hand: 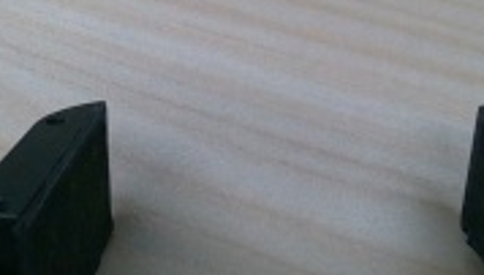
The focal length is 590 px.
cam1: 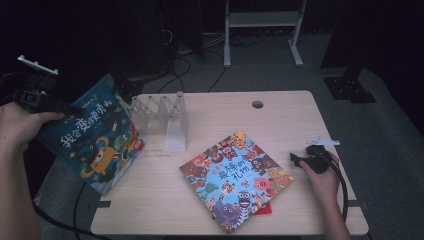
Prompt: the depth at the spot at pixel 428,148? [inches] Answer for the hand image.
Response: 4.5 in

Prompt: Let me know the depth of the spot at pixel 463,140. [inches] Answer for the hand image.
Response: 4.5 in

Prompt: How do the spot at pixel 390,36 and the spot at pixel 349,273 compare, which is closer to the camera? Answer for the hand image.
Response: the spot at pixel 349,273

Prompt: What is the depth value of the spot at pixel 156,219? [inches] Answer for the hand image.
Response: 4.2 in

